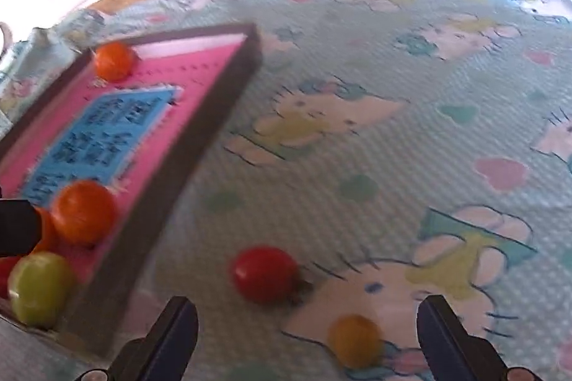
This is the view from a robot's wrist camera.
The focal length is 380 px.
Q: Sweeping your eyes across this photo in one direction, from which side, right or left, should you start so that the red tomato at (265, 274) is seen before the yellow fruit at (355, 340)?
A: Left.
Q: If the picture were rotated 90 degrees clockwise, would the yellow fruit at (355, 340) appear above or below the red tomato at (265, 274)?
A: Below.
